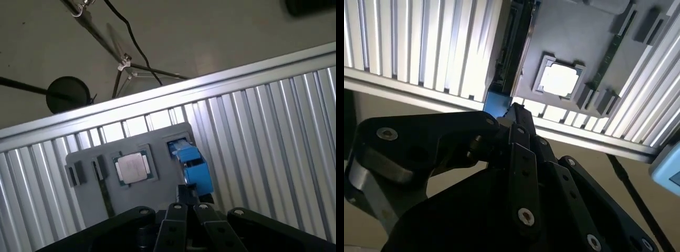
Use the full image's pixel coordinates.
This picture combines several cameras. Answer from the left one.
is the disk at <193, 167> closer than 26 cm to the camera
yep

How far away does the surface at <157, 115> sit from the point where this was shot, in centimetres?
~34.3 cm

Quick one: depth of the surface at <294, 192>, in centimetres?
~33.8 cm

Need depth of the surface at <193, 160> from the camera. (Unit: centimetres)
~19.5 cm

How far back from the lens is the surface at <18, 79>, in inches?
~44.3 in

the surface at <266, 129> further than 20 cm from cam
yep

